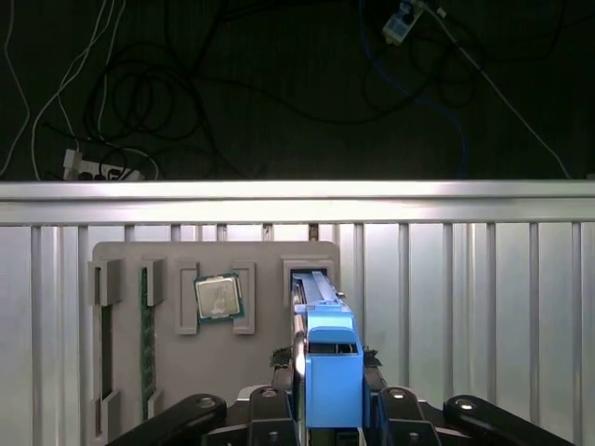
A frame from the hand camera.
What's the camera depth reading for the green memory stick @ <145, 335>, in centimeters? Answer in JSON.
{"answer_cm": 28.7}
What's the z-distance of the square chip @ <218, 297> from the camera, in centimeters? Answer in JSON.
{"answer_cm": 29.8}
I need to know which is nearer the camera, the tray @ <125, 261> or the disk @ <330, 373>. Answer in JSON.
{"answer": "disk"}
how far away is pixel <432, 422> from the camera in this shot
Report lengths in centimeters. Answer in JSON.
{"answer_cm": 10.2}
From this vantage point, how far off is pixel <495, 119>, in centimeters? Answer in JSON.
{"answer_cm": 114.0}
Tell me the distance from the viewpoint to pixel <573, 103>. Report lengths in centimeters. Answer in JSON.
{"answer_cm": 114.6}
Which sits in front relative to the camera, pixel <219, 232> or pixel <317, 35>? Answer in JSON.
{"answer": "pixel <219, 232>"}
